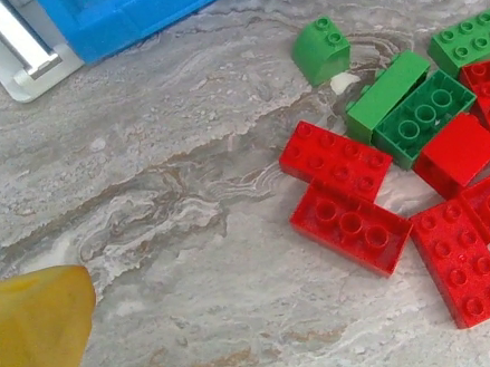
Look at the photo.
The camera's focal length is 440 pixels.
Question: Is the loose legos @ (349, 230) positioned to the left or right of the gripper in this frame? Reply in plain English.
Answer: With the gripper as reference, the loose legos @ (349, 230) sits to the right.

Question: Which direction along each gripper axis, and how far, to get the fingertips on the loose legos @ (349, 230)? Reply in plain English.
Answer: In the end effector's frame, the offset from the fingertips to the loose legos @ (349, 230) is 2.5 cm right, 9.3 cm down and 13.5 cm forward.

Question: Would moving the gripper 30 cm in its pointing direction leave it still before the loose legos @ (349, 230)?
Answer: No.

